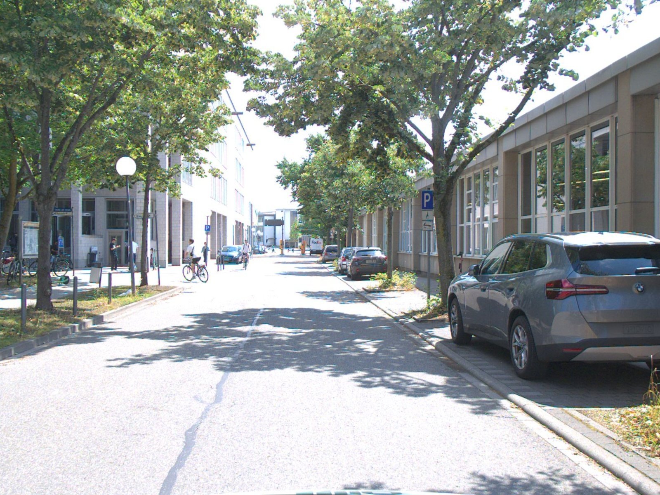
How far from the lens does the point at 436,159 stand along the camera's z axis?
14.6 meters

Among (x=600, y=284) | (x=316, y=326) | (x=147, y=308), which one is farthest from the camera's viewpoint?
(x=147, y=308)

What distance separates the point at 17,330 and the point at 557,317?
28.6 ft

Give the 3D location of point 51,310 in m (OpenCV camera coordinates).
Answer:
(-5.92, 1.29, 14.03)

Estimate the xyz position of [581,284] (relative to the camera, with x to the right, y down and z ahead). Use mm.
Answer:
(2570, 359, 6865)

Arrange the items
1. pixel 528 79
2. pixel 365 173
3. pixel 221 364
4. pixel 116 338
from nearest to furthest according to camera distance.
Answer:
pixel 221 364, pixel 116 338, pixel 528 79, pixel 365 173

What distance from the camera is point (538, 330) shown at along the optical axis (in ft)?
24.7

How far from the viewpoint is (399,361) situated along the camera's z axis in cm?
926

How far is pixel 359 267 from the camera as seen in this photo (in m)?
30.8

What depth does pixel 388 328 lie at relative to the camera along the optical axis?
12.9 m

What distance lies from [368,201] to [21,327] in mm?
16433

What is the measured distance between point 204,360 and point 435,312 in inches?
261

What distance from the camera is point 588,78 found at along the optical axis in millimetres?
14188

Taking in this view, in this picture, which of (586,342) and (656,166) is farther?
(656,166)

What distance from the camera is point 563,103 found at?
15.5 m

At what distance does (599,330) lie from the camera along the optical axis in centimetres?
672

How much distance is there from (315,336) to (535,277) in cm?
482

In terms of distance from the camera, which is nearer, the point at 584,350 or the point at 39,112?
the point at 584,350

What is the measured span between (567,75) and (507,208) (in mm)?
8558

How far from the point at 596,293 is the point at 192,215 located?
48.5 meters

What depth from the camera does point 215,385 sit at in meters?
7.42

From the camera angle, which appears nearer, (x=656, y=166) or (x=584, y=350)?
(x=584, y=350)

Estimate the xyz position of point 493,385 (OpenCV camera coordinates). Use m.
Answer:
(1.86, 1.50, 7.66)
